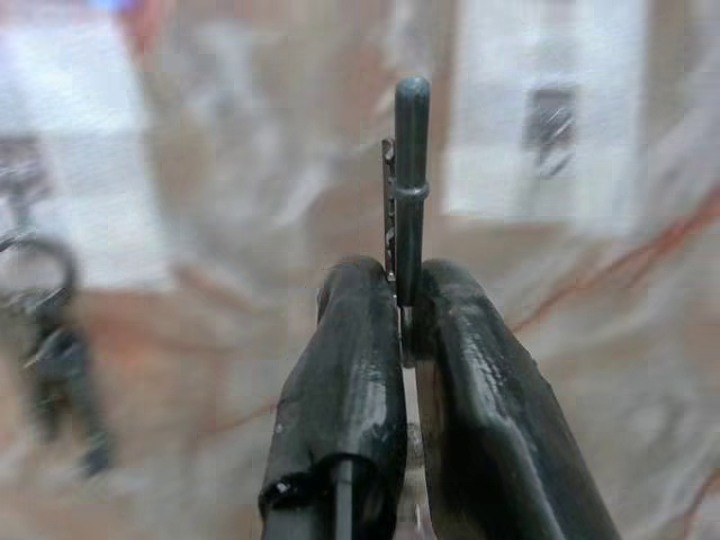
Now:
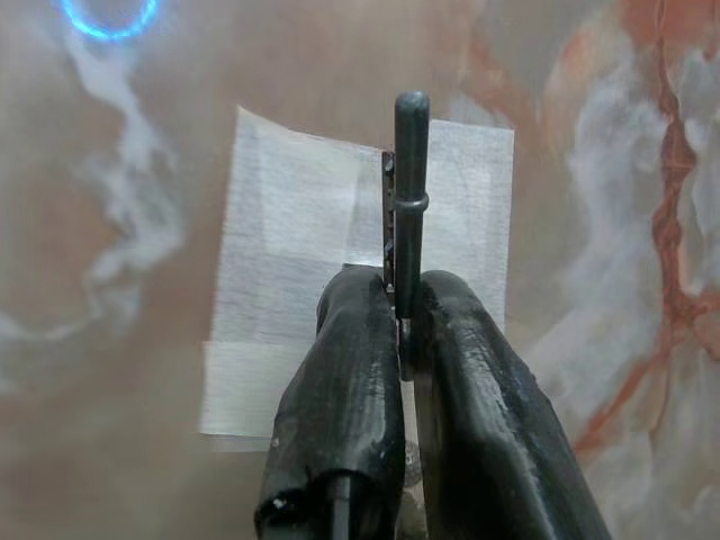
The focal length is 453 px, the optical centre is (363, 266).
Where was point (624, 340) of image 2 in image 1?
out of view
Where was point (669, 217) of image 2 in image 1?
out of view
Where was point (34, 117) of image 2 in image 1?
out of view
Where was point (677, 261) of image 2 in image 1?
out of view
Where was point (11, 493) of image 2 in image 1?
[306, 256]
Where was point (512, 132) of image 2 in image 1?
out of view
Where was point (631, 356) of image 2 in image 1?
out of view
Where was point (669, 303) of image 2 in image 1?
out of view
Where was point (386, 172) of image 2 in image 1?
on the gripper
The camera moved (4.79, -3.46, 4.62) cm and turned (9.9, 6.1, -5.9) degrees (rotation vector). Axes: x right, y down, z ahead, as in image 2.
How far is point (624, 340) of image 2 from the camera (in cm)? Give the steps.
Same point in image 1: out of view, so can't triangulate
Depth ~ 17.5 cm
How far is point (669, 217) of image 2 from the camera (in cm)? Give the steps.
Same point in image 1: out of view, so can't triangulate
Depth ~ 17.2 cm
